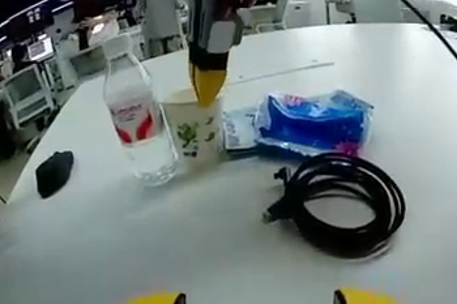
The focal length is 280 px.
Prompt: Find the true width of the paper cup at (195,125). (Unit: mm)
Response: Close to 58 mm.

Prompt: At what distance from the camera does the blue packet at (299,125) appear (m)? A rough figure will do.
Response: Roughly 0.33 m.

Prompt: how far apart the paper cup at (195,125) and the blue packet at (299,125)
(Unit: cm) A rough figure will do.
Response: Around 12 cm.

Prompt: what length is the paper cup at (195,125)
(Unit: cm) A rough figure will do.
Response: 10 cm or so.

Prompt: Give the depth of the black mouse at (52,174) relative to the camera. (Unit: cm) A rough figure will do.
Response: Depth: 33 cm.

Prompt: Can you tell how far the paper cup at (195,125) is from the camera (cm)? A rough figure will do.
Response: The depth is 29 cm.

